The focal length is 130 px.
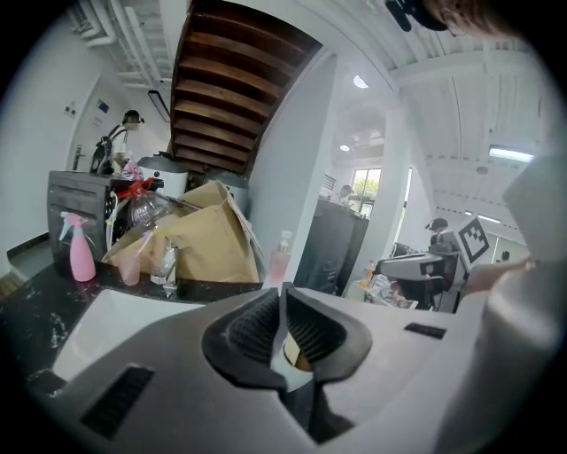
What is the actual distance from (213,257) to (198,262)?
57 mm

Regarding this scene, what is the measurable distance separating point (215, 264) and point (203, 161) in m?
2.241

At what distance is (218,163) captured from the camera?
2.074 m

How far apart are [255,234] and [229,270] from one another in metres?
1.104

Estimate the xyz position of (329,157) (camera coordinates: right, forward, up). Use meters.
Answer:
(0.309, 0.824, 0.459)

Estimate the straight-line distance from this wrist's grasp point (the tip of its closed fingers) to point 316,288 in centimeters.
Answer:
117.6

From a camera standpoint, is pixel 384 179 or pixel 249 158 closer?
pixel 384 179

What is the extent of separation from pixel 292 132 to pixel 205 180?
1.038 meters

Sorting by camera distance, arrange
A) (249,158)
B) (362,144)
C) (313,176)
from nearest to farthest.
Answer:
(313,176) < (362,144) < (249,158)

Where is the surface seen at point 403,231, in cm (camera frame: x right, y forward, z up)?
(387.1, 346.2, -22.3)

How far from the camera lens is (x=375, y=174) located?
1297 millimetres

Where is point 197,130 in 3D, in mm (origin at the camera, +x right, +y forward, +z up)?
(-1211, 1451, 1323)

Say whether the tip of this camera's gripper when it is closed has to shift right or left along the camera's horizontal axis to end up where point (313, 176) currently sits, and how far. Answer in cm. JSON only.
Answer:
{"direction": "right", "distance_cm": 18.0}

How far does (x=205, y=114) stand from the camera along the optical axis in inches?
49.86

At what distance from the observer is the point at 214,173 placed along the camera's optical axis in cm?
130.4

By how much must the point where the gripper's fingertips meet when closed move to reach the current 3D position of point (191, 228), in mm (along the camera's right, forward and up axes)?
(-295, 261, 43)

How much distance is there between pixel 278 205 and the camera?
1.161 metres

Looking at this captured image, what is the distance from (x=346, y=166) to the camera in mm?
1327

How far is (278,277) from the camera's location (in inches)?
18.54

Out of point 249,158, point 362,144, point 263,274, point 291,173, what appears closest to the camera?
point 291,173

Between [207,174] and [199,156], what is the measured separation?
1.040 metres

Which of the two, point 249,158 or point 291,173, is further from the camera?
point 249,158

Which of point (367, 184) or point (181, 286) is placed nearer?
point (181, 286)

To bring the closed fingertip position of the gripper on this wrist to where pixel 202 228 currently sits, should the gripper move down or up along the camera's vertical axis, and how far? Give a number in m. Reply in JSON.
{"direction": "up", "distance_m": 0.043}

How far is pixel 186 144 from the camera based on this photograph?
1611 millimetres

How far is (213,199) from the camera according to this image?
32.18 inches

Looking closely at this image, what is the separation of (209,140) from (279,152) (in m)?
1.258
